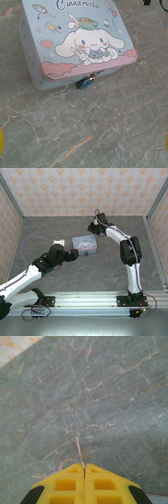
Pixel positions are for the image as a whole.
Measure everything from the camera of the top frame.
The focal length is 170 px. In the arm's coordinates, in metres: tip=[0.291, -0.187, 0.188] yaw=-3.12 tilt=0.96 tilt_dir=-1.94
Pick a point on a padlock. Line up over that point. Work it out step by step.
Padlock: at (85, 82)
Where the gripper would land: (26, 140)
Gap right in the image: about 0.078 m
Gap up in the image: about 0.089 m
Image right, in the arm's axes = (cos(yaw), sin(yaw)) = (cos(-3.12), sin(-3.12)) = (-1.000, -0.022)
Image up, in the arm's axes = (-sin(yaw), cos(yaw)) = (0.022, -1.000)
Move = gap right * image right + gap up * image up = 0.078 * (-1.000, -0.022) + 0.089 * (0.022, -1.000) = (-0.076, -0.091) m
Goal = tip + move = (0.291, -0.187) + (-0.076, -0.091) = (0.215, -0.278) m
Length of the move = sqrt((-0.076)^2 + (-0.091)^2) = 0.119 m
Lined up to begin with (within 0.02 m)? 0.119 >= 0.02, so no
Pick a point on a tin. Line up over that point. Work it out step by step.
Tin: at (76, 42)
Where the gripper would land: (26, 140)
Gap right in the image: about 0.042 m
Gap up in the image: about 0.132 m
Image right, in the arm's axes = (cos(yaw), sin(yaw)) = (cos(-3.12), sin(-3.12)) = (-1.000, -0.022)
Image up, in the arm's axes = (-sin(yaw), cos(yaw)) = (0.022, -1.000)
Move = gap right * image right + gap up * image up = 0.042 * (-1.000, -0.022) + 0.132 * (0.022, -1.000) = (-0.039, -0.133) m
Goal = tip + move = (0.291, -0.187) + (-0.039, -0.133) = (0.252, -0.320) m
Length of the move = sqrt((-0.039)^2 + (-0.133)^2) = 0.139 m
Lined up to begin with (within 0.02 m)? 0.139 >= 0.02, so no
